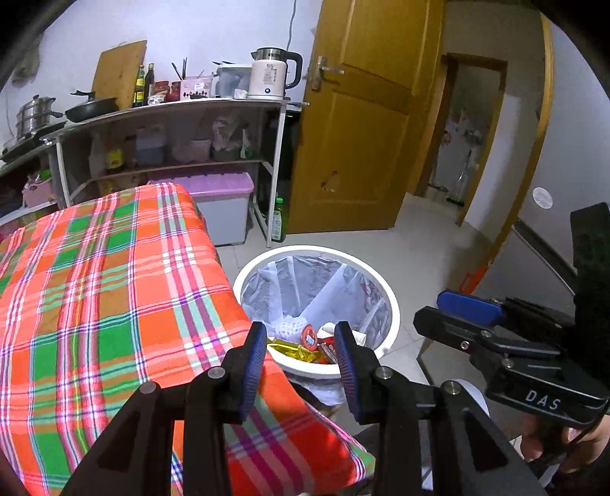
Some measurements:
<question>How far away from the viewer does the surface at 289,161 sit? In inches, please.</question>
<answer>Close to 45.4 in.</answer>
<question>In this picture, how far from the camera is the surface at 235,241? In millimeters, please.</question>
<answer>The surface at 235,241 sits about 1171 mm away.</answer>
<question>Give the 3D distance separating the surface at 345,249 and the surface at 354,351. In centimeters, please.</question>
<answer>They're about 124.4 cm apart.</answer>
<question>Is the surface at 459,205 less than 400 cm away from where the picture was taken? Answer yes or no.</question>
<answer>yes</answer>
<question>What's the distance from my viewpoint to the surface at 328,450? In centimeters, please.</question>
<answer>About 14.5 cm from the camera.</answer>
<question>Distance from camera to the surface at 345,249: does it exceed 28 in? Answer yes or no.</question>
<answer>yes</answer>
